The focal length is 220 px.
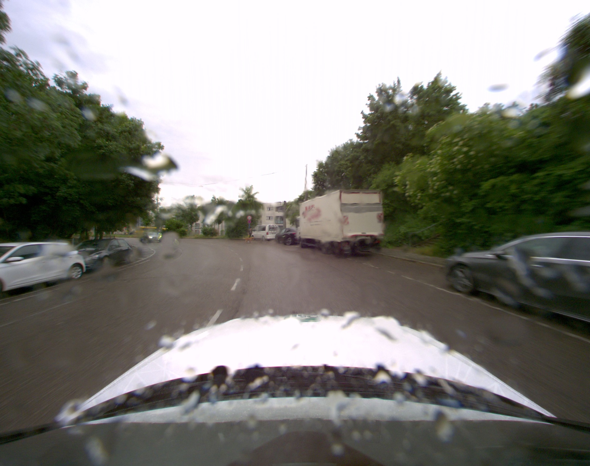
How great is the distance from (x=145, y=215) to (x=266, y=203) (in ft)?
152

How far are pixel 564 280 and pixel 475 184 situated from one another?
7476 mm

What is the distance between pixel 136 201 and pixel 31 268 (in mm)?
10329

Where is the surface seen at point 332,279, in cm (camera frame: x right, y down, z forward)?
(102, 143, 671)

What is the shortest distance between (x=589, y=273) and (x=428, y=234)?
1205 cm

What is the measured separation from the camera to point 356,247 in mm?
11273

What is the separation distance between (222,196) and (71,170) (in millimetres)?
27545

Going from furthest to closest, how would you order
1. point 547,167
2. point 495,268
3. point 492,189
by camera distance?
point 492,189 → point 547,167 → point 495,268

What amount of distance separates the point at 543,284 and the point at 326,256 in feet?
28.2

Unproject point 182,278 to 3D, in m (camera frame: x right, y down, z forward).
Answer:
(-4.05, 1.60, 7.63)

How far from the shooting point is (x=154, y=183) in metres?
15.6

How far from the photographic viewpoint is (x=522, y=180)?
7745mm

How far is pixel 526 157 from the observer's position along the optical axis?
738 centimetres

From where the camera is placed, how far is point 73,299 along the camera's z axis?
557 centimetres

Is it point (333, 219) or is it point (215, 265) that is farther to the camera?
point (333, 219)

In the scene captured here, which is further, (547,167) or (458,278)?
(547,167)

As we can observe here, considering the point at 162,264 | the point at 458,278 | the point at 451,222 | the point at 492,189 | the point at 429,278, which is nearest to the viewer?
the point at 458,278

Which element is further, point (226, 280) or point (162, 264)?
point (162, 264)

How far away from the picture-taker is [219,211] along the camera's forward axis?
37.5 metres

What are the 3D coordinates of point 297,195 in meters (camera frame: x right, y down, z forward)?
(-0.31, -8.47, 51.78)

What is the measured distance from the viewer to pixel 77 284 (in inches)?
288

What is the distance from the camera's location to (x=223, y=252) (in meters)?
16.9

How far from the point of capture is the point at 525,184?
7.23 meters
